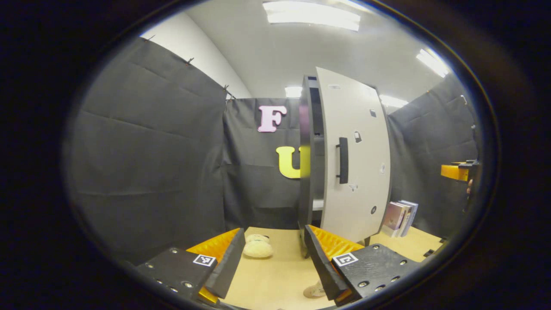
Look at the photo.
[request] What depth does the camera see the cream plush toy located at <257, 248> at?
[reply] Around 49.7 centimetres
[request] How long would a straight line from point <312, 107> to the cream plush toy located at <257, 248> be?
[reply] Around 76.2 centimetres
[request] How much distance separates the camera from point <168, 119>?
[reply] Around 64.8 centimetres
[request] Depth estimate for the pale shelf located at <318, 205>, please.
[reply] Around 49.2 centimetres
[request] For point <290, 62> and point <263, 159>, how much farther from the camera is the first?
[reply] Around 88.6 centimetres
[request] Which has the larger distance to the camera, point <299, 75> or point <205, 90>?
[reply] Point <299, 75>
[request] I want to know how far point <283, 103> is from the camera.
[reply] Around 145.2 centimetres
